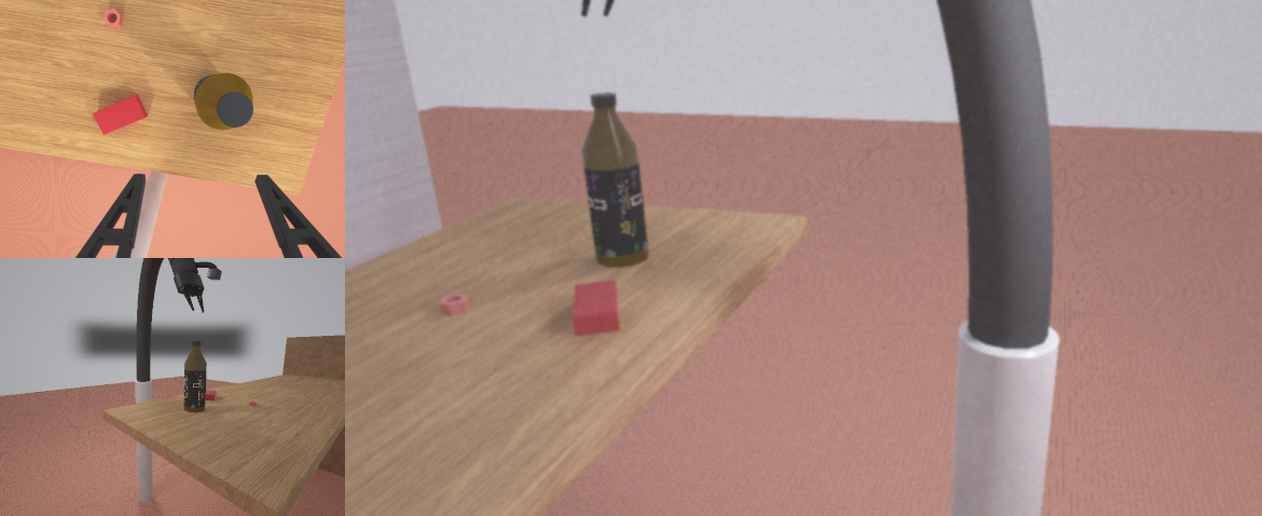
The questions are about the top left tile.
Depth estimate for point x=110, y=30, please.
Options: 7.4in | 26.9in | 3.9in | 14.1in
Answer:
14.1in
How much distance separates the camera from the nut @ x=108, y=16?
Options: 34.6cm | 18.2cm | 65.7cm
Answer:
34.6cm
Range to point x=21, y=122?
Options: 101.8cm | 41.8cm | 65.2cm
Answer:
41.8cm
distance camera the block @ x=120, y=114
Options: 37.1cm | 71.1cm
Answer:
37.1cm
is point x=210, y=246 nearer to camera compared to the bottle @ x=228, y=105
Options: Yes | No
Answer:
No
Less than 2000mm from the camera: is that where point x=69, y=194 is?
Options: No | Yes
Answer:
Yes
